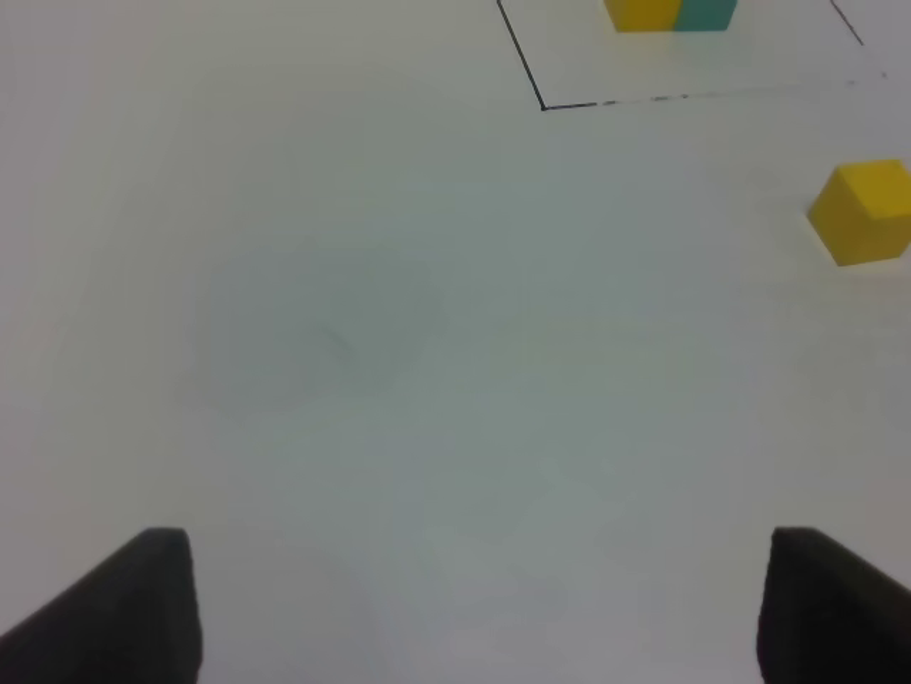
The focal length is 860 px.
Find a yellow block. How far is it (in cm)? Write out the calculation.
Pixel: (861, 213)
Edges: (855, 163), (867, 261)
Apparent size = sqrt((867 - 855)**2 + (261 - 163)**2) = 99 px
True size ~ 5.1 cm
Distance = focal length * true size / apparent size = 860 * 5.1 / 99 = 44.3 cm
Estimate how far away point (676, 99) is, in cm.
52.8
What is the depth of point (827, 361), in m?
0.426
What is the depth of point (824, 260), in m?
0.464
